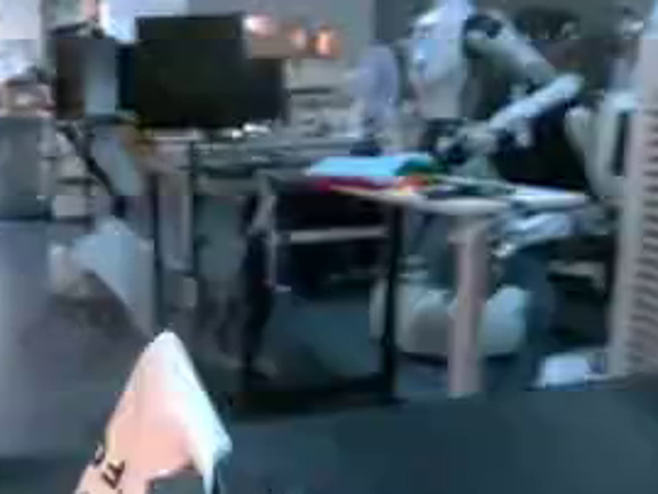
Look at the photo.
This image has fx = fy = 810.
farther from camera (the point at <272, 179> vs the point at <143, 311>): the point at <143, 311>
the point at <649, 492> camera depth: 1.9 ft
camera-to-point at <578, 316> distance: 11.5 ft
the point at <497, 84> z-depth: 10.6 ft
